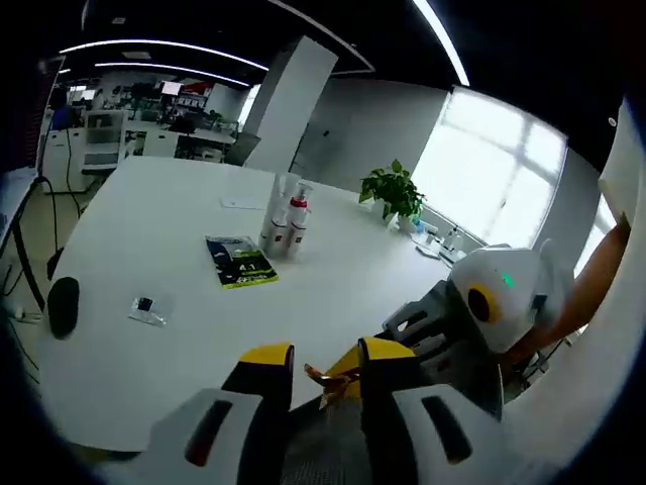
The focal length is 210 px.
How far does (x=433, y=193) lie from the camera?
7.716 feet

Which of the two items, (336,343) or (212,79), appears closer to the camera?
(336,343)

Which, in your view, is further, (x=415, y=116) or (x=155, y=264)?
(x=415, y=116)

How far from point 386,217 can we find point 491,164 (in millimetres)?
1889

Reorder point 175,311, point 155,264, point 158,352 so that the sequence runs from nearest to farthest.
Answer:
point 158,352, point 175,311, point 155,264

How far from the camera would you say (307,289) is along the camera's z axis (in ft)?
1.408

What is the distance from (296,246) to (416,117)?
9.425 ft

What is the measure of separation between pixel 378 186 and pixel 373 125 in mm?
2214

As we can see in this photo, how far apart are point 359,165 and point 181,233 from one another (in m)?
2.945

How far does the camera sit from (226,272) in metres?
0.365

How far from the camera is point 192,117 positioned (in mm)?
2597

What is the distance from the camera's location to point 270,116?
2469mm

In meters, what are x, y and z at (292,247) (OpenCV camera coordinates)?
(-0.077, 0.009, 0.482)

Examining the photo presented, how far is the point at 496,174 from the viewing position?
1.770 metres

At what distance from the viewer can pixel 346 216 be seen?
1036 millimetres

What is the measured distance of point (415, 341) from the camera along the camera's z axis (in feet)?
0.478

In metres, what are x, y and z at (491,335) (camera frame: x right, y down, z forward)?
(0.096, 0.054, 0.087)
